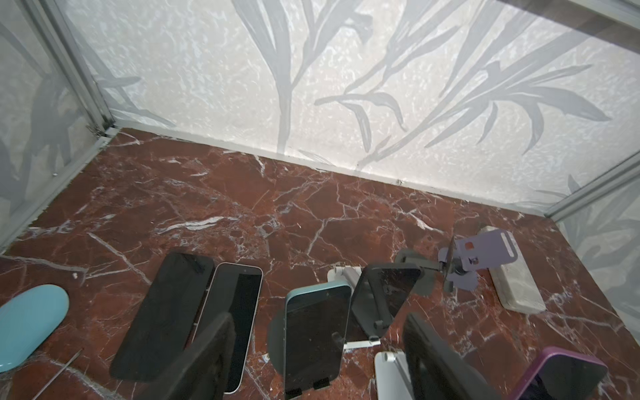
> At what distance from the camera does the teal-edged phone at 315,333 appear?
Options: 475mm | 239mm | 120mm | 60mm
239mm
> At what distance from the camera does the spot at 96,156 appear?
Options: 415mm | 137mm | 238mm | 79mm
415mm
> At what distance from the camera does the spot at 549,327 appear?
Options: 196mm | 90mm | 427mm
427mm
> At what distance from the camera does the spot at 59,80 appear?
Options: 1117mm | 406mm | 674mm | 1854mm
406mm
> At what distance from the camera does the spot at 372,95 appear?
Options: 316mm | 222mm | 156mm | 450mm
450mm
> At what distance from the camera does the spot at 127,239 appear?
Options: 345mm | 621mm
345mm
